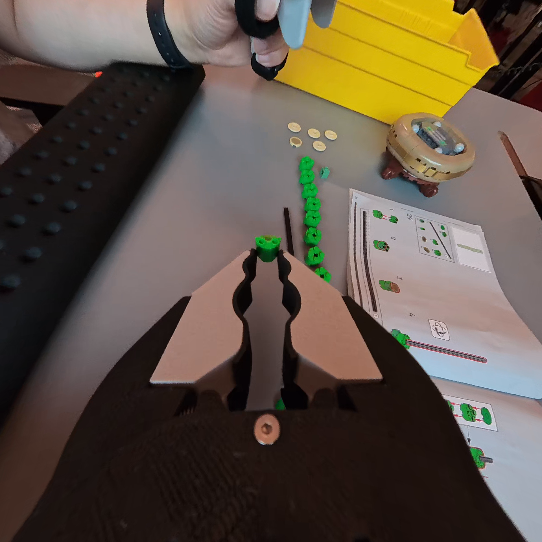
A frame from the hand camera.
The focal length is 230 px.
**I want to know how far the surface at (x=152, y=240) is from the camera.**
The camera is 19.5 cm from the surface at (x=152, y=240).

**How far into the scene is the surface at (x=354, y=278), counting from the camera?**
21.0 cm, roughly.

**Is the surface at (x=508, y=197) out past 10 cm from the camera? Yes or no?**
Yes.

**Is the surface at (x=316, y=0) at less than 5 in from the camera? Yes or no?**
No.

